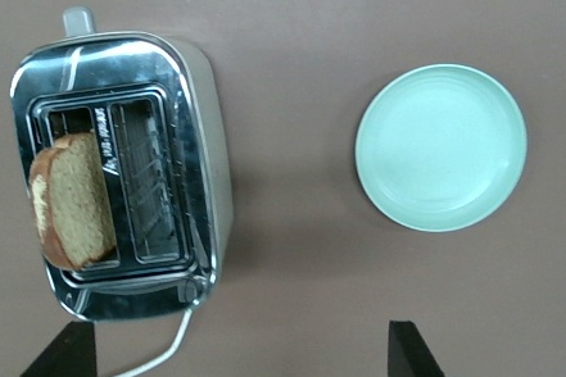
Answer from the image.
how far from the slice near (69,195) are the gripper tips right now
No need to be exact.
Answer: about 28 centimetres
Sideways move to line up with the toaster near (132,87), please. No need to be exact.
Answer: left: 11 centimetres
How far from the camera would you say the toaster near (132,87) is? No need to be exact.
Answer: about 40 centimetres
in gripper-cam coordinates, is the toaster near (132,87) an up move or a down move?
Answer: up
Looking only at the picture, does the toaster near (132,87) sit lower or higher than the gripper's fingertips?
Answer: higher
